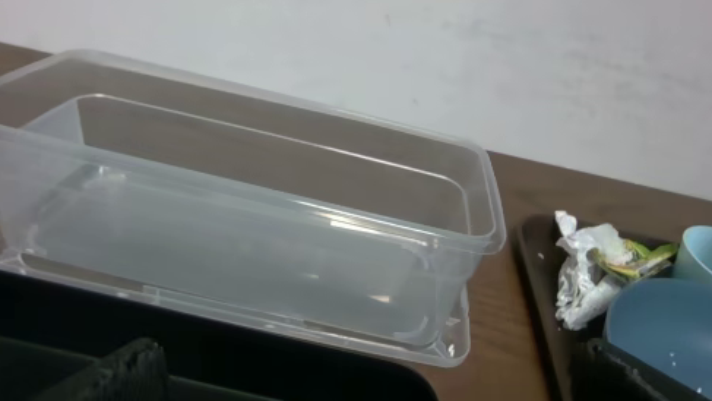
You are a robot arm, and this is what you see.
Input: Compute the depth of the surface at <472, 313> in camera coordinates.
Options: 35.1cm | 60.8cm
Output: 35.1cm
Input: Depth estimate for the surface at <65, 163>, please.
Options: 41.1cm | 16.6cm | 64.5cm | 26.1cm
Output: 26.1cm
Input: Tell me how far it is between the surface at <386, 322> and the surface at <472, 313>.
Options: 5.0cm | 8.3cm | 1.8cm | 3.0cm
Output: 8.3cm
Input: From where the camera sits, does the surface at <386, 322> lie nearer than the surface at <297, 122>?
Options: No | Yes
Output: Yes
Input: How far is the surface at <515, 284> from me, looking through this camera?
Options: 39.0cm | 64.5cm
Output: 39.0cm
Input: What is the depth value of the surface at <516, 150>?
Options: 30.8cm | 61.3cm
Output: 61.3cm
